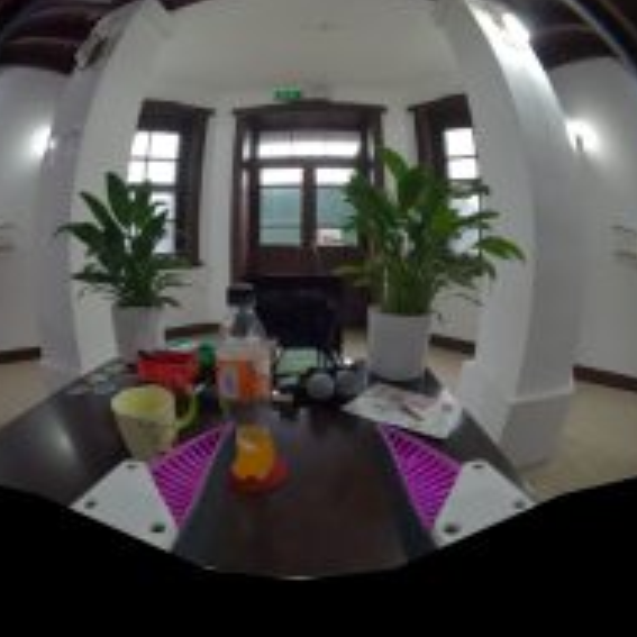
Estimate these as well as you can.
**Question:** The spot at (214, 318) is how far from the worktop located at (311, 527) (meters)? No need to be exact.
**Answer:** 3.6 metres

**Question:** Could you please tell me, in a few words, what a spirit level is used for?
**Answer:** Checking surfaces are level or plumb.

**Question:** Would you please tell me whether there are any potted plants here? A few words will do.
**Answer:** Yes, two leafy ones.

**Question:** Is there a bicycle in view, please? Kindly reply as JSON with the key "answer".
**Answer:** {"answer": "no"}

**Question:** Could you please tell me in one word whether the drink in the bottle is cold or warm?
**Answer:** Unknown

